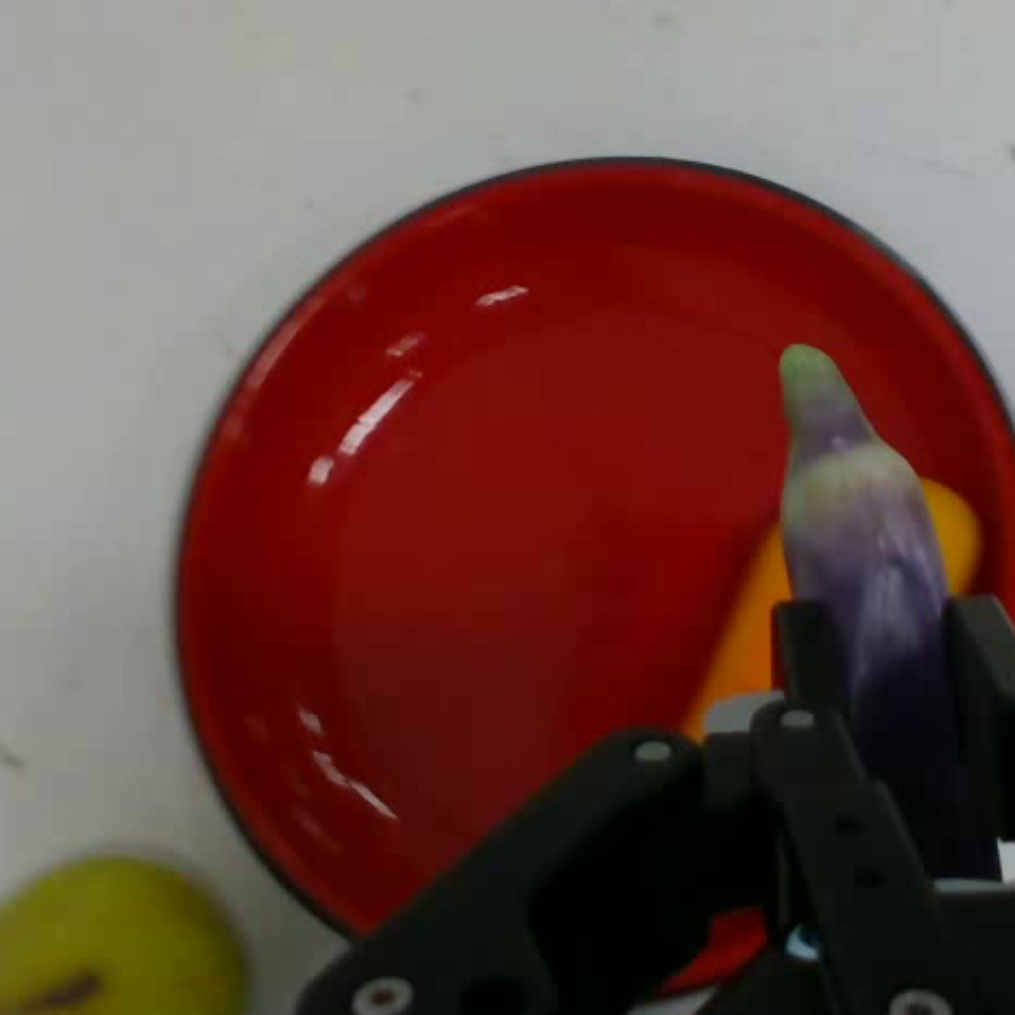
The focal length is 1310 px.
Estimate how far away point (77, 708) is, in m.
0.374
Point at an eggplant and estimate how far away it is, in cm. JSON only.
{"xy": [863, 565], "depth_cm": 19.0}
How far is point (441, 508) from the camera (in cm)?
38.3
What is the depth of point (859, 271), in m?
0.363
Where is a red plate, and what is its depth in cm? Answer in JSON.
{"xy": [486, 545], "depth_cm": 38.0}
